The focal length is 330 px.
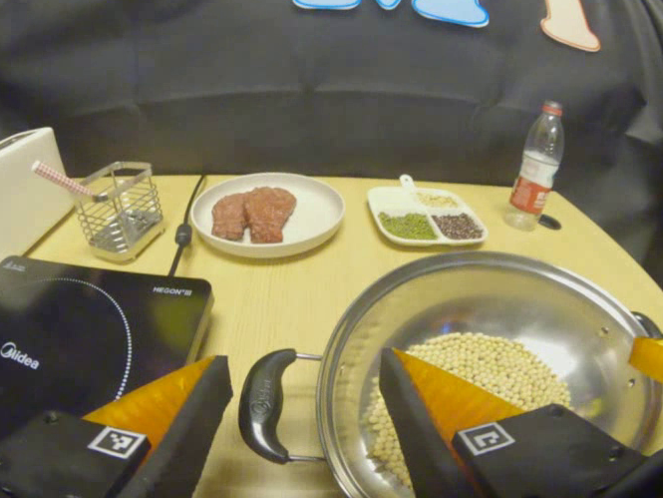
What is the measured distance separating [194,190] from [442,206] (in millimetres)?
411

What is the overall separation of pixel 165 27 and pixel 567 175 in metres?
0.903

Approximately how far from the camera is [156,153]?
1.761 feet

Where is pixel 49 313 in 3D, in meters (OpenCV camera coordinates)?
(-0.247, 0.075, 0.195)

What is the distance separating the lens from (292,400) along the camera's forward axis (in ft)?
0.749

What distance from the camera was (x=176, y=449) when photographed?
0.074 meters

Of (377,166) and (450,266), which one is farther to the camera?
(377,166)

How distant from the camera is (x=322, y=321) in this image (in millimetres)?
304

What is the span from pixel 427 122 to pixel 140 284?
0.545 metres

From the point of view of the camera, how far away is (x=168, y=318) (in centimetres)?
22.4

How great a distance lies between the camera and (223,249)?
364 mm

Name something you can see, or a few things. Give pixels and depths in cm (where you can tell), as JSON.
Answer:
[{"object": "flat black induction cooktop", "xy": [58, 348], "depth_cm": 17.0}, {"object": "clear plastic bottle", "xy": [535, 167]}, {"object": "wide round steel pot", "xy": [557, 338]}, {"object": "small wire basket", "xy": [120, 209]}, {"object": "pale wooden table", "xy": [278, 308], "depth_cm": 31.3}]

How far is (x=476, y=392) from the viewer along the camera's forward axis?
0.108m

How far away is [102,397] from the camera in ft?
0.495

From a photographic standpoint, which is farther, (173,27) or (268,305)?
(173,27)

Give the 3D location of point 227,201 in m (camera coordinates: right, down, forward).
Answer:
(-0.155, -0.080, 0.454)

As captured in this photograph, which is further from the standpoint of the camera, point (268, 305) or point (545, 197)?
point (545, 197)

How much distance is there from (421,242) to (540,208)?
23.4cm
